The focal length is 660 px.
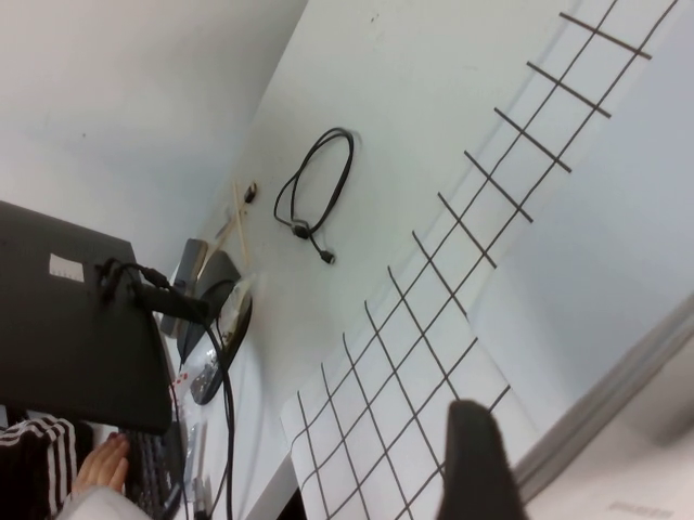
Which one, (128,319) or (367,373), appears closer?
(367,373)

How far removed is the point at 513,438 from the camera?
1.219 feet

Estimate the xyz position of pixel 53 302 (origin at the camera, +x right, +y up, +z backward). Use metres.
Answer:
(-0.282, -0.028, -0.642)

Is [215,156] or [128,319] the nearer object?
[128,319]

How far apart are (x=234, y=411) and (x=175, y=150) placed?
0.511 meters

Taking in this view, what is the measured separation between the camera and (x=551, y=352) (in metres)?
0.369

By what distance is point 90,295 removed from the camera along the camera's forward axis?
0.691 meters

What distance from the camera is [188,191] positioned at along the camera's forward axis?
3.507 ft

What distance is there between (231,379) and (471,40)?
40.6cm

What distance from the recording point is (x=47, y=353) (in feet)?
1.866

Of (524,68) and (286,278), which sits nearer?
(524,68)

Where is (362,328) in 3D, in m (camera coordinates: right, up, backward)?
(0.014, -0.044, -0.526)

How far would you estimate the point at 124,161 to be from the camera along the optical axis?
101.4 cm

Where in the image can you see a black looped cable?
(317, 194)

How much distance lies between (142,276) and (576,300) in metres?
0.557

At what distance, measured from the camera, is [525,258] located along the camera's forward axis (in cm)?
40.7

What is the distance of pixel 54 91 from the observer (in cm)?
92.6

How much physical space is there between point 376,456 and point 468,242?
163 millimetres

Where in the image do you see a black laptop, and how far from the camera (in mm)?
(76, 326), 627 mm
